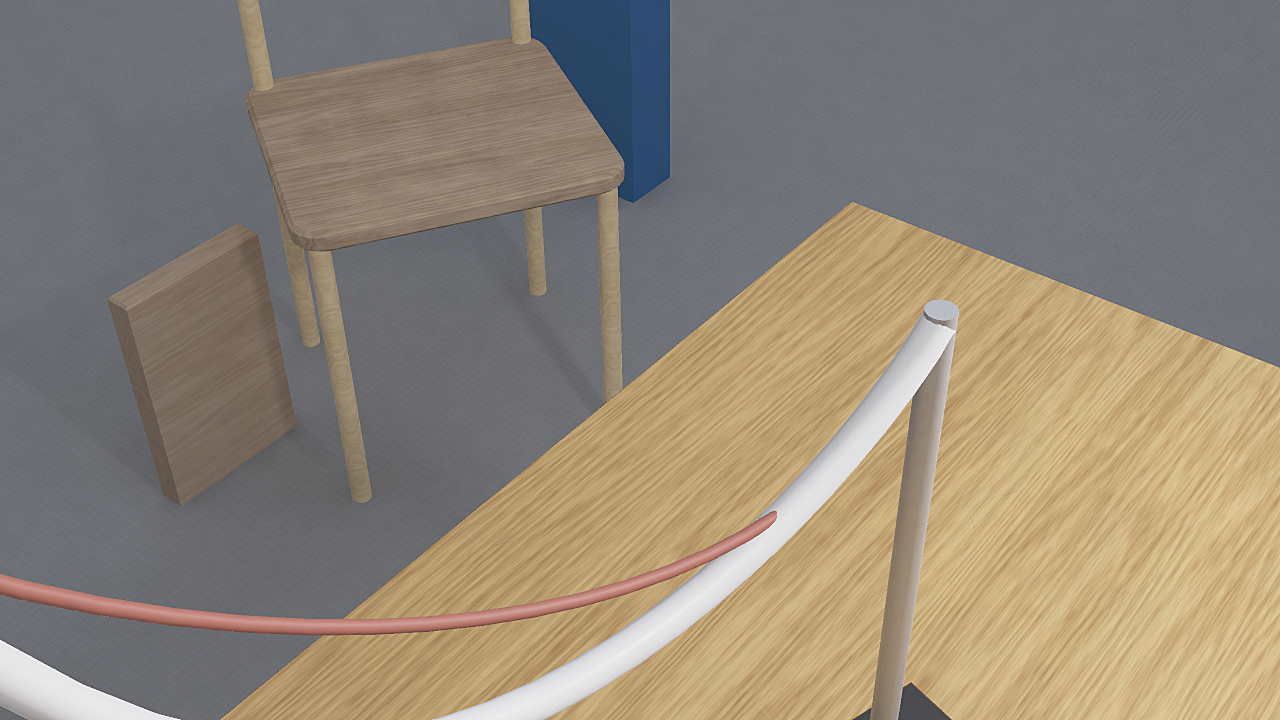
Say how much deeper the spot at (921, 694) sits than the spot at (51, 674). 0.381 m
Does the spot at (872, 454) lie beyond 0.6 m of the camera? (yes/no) Yes
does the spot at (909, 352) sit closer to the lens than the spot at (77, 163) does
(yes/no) Yes
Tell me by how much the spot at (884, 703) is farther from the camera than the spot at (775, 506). 0.127 m
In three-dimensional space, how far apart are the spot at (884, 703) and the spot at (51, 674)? 0.402 m
